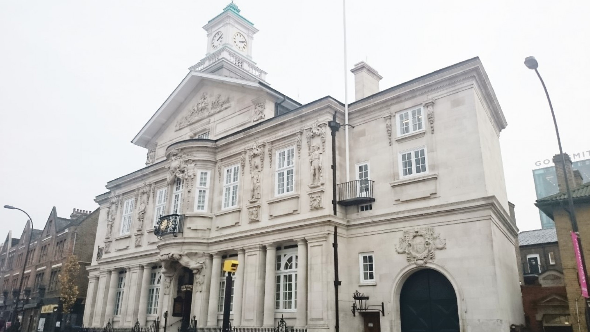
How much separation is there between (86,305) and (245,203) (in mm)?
19288

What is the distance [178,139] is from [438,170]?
67.6ft

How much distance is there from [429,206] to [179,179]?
661 inches

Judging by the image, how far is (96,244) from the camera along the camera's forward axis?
39.6 m

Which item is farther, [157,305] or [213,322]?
[157,305]

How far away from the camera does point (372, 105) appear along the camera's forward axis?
77.8 feet

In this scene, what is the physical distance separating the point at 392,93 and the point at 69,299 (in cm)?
3448

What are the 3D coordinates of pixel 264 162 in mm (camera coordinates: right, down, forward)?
(-1757, -179, 26656)

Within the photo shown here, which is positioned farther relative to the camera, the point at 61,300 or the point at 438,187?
the point at 61,300

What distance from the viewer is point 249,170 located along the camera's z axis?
27.3 metres

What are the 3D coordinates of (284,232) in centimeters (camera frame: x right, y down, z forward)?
(-52, 339, 2395)

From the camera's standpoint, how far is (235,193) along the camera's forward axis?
2791cm

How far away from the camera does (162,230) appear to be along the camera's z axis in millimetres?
28391

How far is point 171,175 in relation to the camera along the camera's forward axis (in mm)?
29906

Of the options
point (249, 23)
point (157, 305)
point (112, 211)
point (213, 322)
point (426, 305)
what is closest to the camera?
point (426, 305)

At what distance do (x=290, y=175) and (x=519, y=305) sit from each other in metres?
12.8

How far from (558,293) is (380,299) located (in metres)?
16.2

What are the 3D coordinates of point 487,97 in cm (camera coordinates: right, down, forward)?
(932, -329, 2259)

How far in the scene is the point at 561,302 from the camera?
29.4 m

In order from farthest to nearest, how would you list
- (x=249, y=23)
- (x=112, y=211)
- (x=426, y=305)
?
(x=249, y=23), (x=112, y=211), (x=426, y=305)

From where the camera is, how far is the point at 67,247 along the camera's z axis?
48.2 m

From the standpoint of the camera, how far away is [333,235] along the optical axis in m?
22.3

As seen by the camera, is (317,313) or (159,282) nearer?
(317,313)
